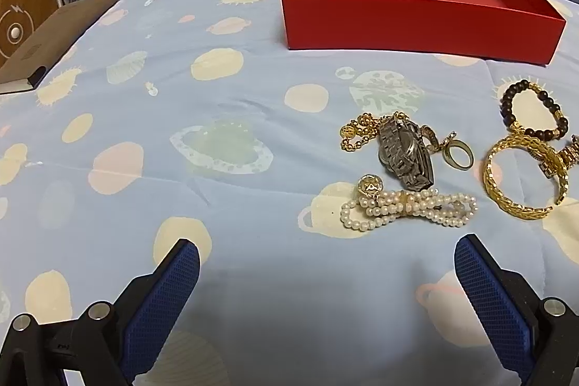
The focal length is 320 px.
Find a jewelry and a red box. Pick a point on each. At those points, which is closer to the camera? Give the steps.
Jewelry: pixel (408, 162), depth ≈ 17.0 cm
Red box: pixel (419, 1), depth ≈ 21.4 cm
Comparison: 17.0 < 21.4
Closer to the camera: jewelry
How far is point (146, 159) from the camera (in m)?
0.190
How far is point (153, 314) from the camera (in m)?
0.073
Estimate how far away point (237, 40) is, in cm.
27.2
